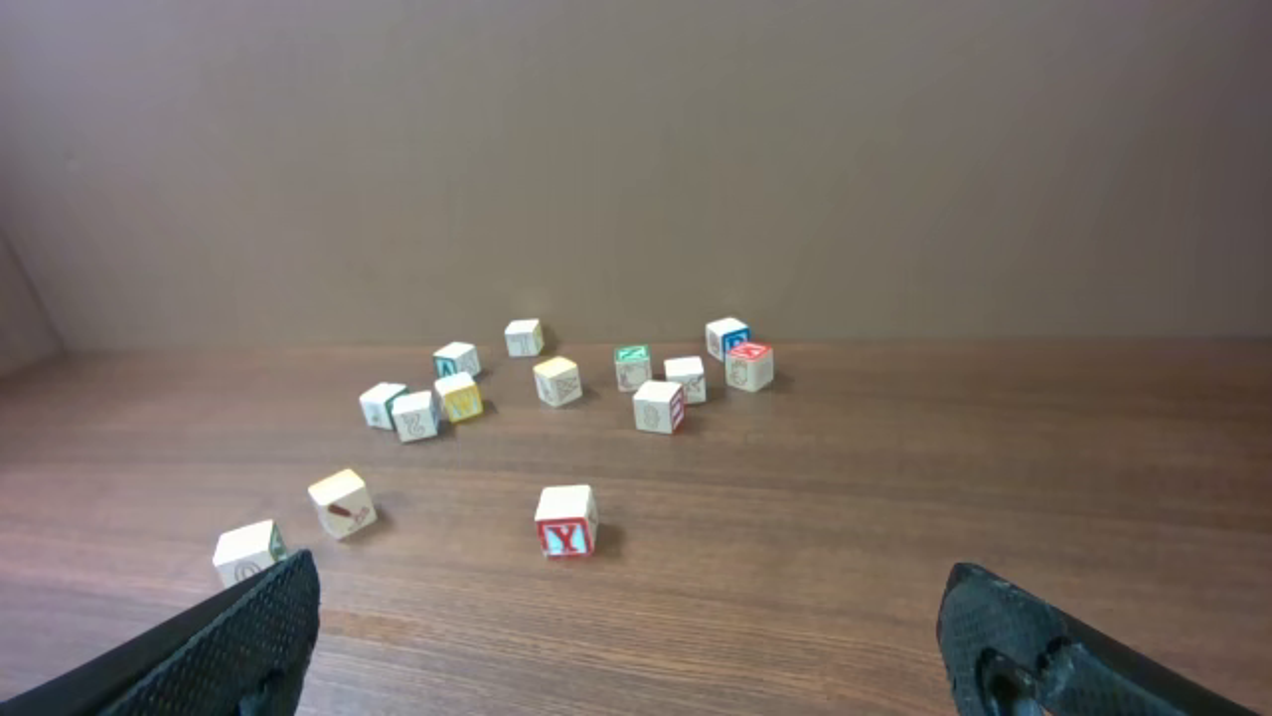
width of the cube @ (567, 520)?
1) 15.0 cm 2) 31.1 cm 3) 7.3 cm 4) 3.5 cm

4)

